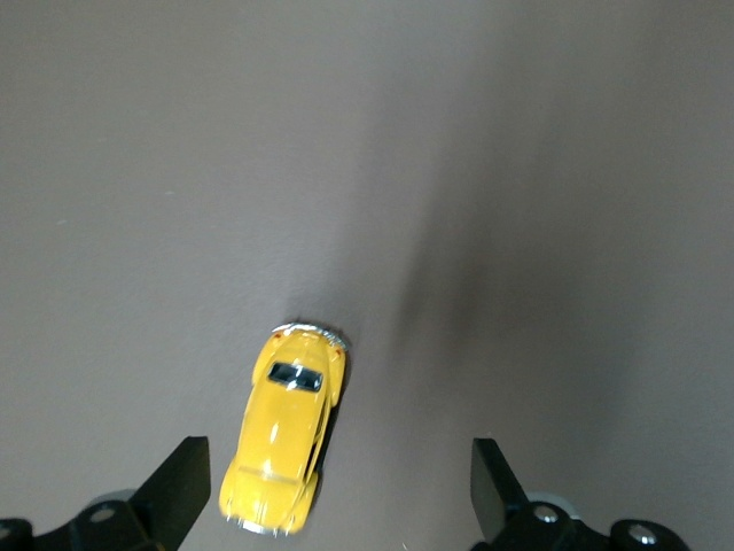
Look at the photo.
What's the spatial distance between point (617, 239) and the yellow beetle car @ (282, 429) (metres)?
Around 0.209 m.

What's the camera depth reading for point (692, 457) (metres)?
Around 0.251 m.

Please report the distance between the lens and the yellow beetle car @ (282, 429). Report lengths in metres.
Around 0.210 m.

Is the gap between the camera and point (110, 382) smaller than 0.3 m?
Yes.

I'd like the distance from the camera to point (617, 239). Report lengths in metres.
Around 0.251 m.

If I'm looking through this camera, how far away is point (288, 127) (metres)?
Around 0.249 m.

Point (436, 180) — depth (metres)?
Around 0.250 m.

